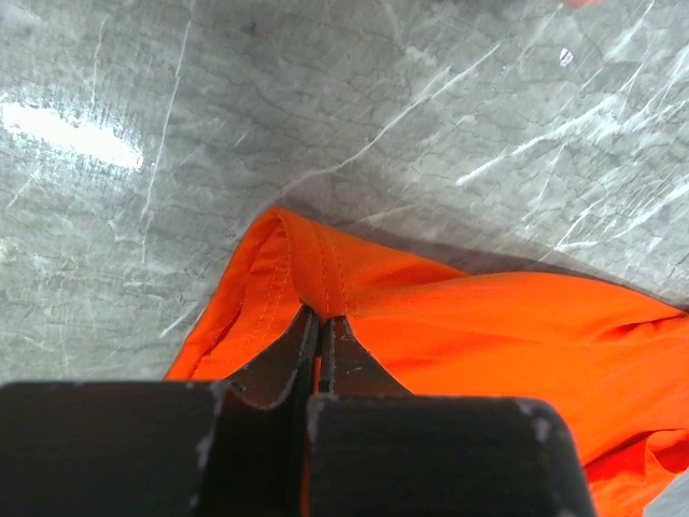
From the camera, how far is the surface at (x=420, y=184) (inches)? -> 7
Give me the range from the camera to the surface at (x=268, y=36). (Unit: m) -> 0.14
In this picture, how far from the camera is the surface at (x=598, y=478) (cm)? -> 39
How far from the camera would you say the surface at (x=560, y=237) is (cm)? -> 23
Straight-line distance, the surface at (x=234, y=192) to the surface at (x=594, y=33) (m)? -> 0.16
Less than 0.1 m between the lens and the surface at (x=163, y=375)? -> nope
